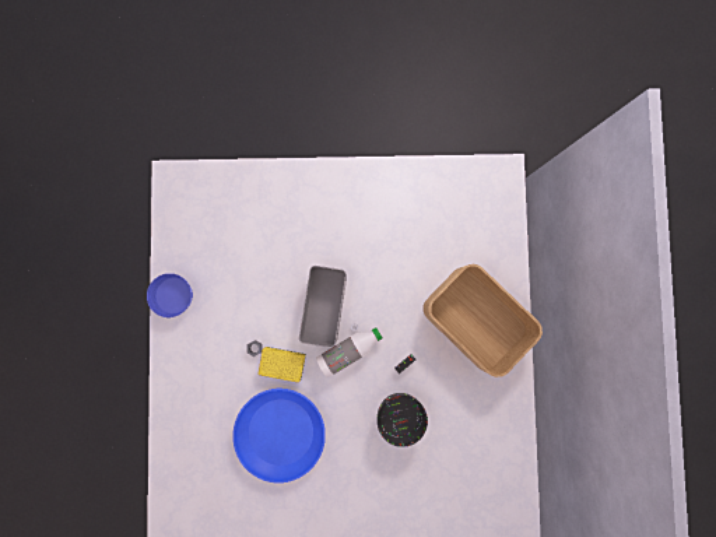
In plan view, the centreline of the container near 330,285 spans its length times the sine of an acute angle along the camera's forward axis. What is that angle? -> 81°
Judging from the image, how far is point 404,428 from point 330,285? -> 364 mm
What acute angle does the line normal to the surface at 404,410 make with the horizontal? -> 90°
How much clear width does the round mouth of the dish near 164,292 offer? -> 98 mm
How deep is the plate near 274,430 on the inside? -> 25 mm
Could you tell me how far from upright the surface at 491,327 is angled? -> 90°
